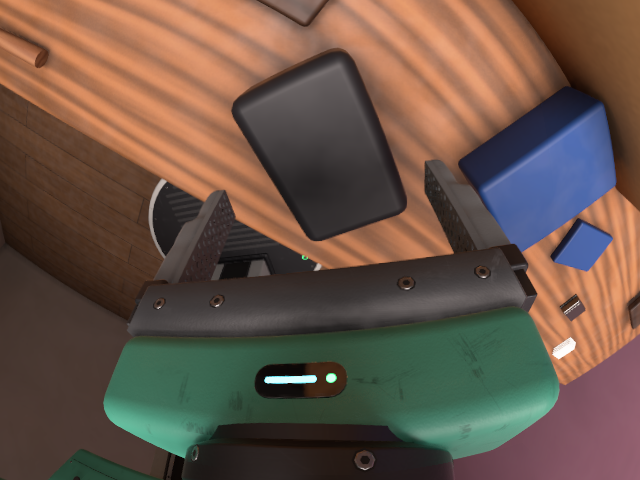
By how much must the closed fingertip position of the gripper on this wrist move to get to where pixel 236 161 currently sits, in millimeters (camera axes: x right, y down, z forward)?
(-71, -36, 70)

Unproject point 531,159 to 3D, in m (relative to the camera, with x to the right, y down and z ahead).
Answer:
(0.147, -0.056, 0.167)

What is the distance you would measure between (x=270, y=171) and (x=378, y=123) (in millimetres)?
73

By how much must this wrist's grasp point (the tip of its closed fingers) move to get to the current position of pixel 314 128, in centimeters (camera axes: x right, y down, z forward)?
(-0.6, -3.6, 0.2)

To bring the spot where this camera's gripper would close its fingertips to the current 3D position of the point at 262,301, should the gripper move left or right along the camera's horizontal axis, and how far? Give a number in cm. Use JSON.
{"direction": "left", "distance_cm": 1.7}

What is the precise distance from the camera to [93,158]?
969 millimetres

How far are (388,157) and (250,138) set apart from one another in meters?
0.085

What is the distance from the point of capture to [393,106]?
200mm

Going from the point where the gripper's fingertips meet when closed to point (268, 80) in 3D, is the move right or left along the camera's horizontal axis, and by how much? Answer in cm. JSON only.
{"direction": "left", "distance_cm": 3.2}

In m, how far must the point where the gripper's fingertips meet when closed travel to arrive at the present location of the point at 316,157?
0.026

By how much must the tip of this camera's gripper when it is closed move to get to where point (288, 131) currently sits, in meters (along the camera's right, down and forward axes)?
(-0.021, -0.035, 0.004)

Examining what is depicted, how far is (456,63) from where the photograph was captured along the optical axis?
0.571 feet

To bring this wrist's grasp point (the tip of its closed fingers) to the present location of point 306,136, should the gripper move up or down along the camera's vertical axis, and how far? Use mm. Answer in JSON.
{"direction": "up", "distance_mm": 32}

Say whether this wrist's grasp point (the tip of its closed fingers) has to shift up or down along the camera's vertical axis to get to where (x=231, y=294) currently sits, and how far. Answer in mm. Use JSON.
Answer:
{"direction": "down", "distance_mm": 43}

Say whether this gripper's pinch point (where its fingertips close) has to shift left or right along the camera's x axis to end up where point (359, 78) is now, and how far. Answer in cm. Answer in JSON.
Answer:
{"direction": "right", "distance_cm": 1.9}

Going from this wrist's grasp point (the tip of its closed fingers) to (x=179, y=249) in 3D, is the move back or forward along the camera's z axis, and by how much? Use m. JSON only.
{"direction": "back", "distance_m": 0.039}

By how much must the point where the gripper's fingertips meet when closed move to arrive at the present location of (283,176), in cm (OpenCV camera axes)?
(-2.6, -1.2, 2.3)

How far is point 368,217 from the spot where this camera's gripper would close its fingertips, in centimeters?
5.3

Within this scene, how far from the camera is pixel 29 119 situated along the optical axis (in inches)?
32.04

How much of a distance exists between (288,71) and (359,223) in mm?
111
